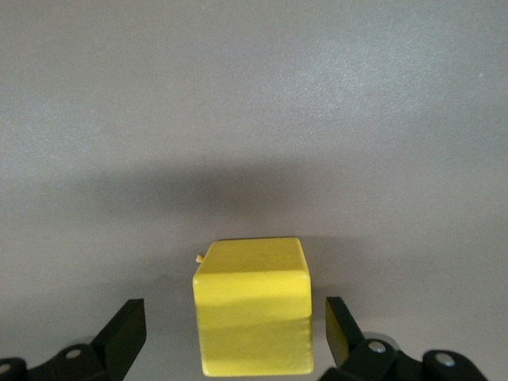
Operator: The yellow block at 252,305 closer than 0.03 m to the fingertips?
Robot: No.
